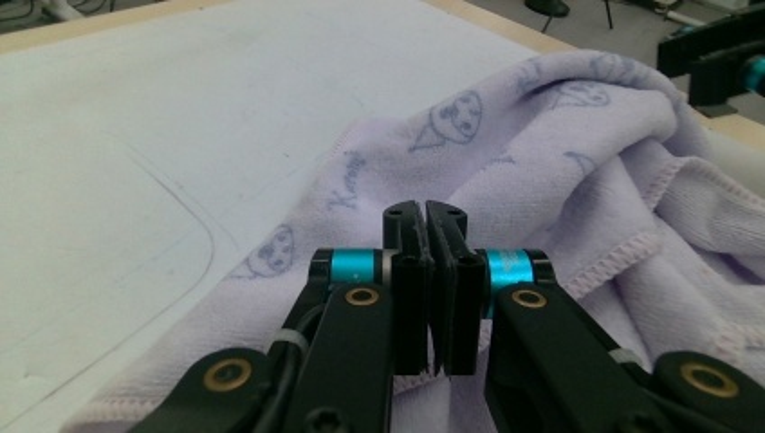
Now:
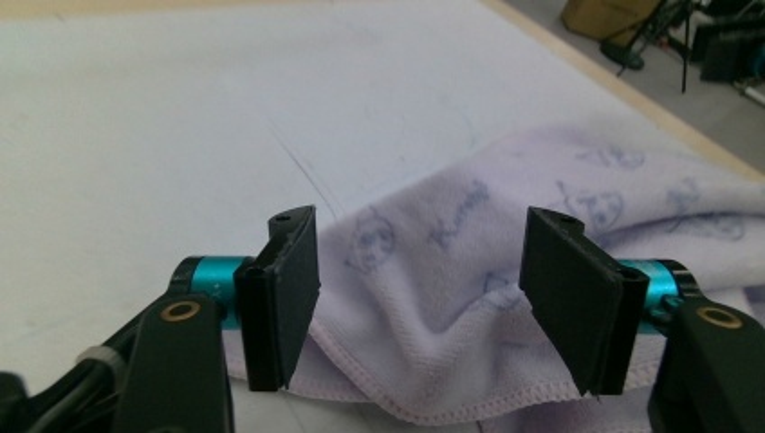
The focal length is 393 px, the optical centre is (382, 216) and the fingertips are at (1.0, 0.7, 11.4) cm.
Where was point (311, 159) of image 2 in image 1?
[180, 179]
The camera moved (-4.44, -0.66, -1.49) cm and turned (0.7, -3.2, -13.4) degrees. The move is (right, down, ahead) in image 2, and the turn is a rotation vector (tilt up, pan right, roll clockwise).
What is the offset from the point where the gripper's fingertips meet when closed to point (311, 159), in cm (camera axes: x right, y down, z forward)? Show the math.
Same point in image 1: (180, 179)
Lens distortion: small
Without the rotation = (180, 179) rotated by (-0.7, 3.2, 13.4) degrees = (220, 143)
Disparity in x = 220 - 311 = -91 px
Pixels from centre = 220 - 382 = -162 px
Depth = (focal length * move right - pixels from centre * move ahead) / disparity = (393 * (-4.44) - (-162) * (-1.49)) / (-91) = (-1744.92 - 241.38) / (-91) = -1986.3 / (-91) = 21.8 cm
Right of the camera = (x - centre x) * depth / focal length = (311 - 382) * 21.8 / 393 = -3.9 cm
Down from the camera = (y - centre y) * depth / focal length = (159 - 216) * 21.8 / 393 = -3.2 cm
Offset = (right, down, depth) - fingertips = (-3.9, -3.2, 21.8) - (1.0, 0.7, 11.4) = (-4.9, -3.9, 10.4) cm
If I closed now, would that point be between the fingertips? no
